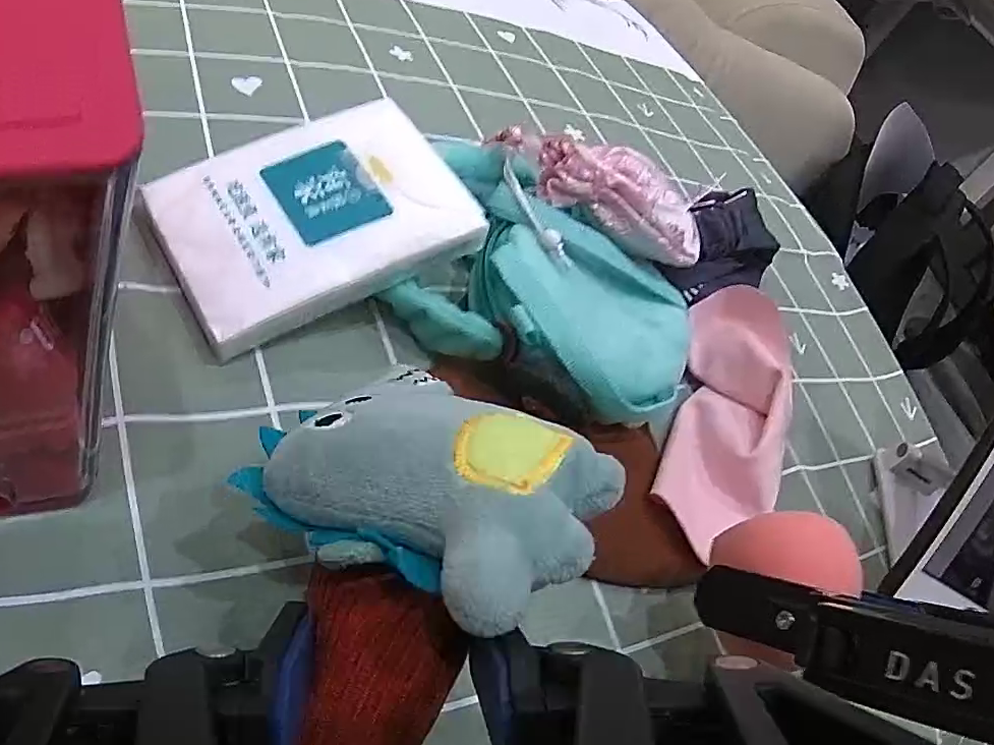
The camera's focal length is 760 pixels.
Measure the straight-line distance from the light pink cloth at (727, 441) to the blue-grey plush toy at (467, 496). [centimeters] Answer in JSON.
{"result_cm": 19.7}
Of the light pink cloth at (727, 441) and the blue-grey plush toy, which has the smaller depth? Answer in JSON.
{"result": "blue-grey plush toy"}
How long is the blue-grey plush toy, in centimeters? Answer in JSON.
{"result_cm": 6.1}
